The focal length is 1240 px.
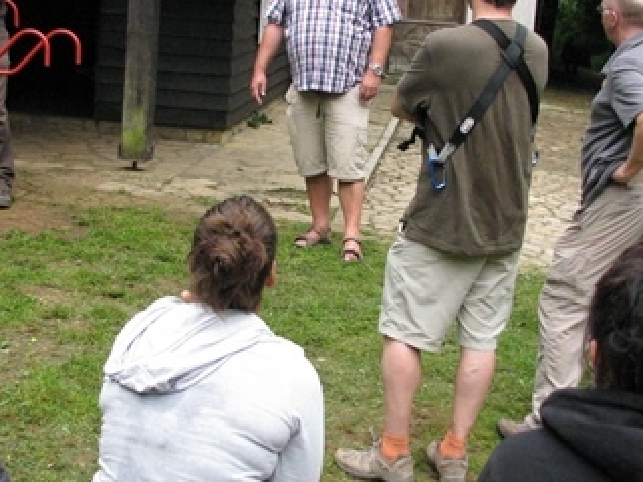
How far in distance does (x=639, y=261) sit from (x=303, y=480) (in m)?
1.01

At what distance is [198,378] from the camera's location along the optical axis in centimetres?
260

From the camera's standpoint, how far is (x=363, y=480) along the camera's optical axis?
434 centimetres

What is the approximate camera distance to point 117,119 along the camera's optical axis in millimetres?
11324

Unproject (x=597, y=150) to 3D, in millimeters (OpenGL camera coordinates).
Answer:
(994, 326, -4437)

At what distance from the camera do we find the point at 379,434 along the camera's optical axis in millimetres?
4784

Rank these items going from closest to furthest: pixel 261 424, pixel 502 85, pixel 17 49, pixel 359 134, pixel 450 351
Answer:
pixel 261 424 < pixel 502 85 < pixel 450 351 < pixel 359 134 < pixel 17 49

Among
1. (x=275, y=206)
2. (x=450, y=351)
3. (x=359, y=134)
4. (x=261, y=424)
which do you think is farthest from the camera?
(x=275, y=206)

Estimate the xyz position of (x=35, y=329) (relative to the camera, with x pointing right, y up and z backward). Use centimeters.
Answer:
(-125, -39, -552)

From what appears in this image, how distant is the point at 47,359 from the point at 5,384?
32 cm

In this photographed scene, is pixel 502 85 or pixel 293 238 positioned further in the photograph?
pixel 293 238

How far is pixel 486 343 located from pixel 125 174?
5196 millimetres

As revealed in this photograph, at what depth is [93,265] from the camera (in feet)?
21.6

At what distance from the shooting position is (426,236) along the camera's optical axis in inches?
163

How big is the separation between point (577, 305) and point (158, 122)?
7005 mm

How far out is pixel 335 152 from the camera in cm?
706

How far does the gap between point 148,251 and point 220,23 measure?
14.3 ft

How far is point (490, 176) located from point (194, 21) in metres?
7.14

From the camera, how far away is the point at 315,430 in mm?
2711

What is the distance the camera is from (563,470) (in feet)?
6.21

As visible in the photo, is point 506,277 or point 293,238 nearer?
point 506,277

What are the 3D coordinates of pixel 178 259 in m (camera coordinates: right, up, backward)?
(-0.77, -0.10, -6.80)

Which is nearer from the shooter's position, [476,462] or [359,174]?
[476,462]
